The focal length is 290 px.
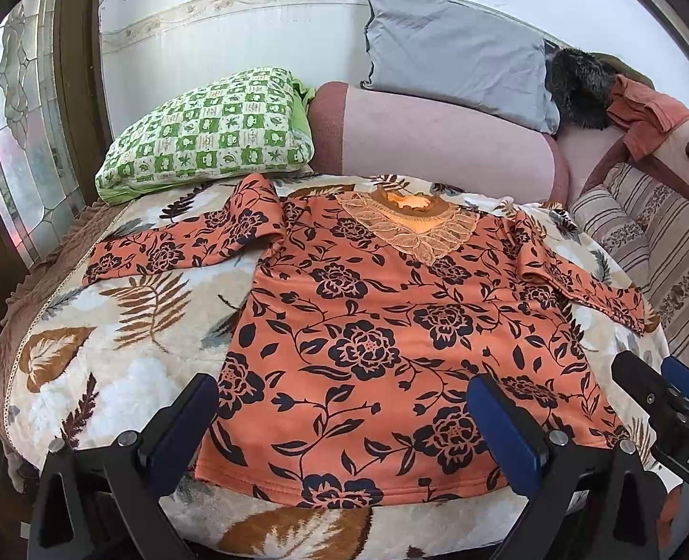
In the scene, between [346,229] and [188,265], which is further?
[346,229]

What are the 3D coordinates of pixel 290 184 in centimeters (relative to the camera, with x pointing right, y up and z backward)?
(-11.5, 20.5, -59.0)

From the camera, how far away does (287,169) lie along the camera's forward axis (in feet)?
1.902

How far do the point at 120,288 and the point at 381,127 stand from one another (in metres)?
0.641

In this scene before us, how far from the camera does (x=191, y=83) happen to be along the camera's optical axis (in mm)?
743

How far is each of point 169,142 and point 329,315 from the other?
0.492m

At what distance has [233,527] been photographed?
0.168m

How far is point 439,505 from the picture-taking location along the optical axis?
0.631 feet

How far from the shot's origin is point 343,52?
0.703m

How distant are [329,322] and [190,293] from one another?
0.193 m

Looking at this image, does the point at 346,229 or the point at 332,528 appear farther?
the point at 346,229

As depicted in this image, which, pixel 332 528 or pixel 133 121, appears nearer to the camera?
pixel 332 528

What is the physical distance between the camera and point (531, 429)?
0.219 feet

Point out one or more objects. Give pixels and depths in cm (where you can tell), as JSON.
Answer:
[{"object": "leaf-patterned blanket", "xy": [120, 369], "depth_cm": 24.6}, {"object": "green checked pillow", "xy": [210, 132], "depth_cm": 49.4}, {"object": "window", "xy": [25, 132]}, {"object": "pink bolster", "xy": [438, 141], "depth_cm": 64.1}]

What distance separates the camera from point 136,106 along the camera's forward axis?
754mm

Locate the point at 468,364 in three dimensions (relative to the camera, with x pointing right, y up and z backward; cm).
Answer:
(13.8, -9.4, -29.4)

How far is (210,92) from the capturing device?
520 mm

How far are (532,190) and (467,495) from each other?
788mm
